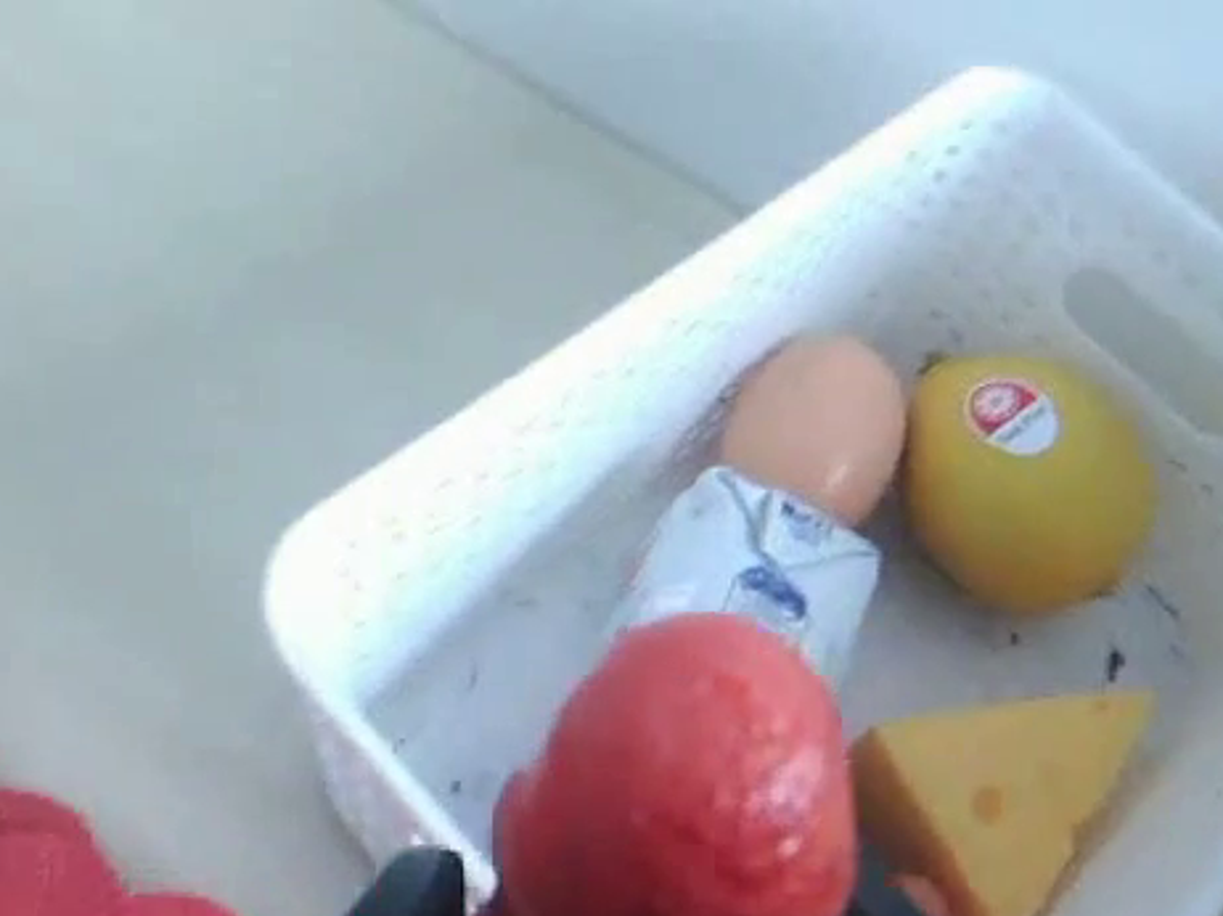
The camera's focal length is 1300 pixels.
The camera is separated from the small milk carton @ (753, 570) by 0.264 metres.
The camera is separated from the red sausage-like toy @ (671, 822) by 0.083 metres.
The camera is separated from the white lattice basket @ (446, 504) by 0.236 metres.
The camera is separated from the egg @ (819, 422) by 0.301 metres.
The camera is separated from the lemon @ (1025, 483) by 0.296 metres.
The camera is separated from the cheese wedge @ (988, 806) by 0.270 metres.
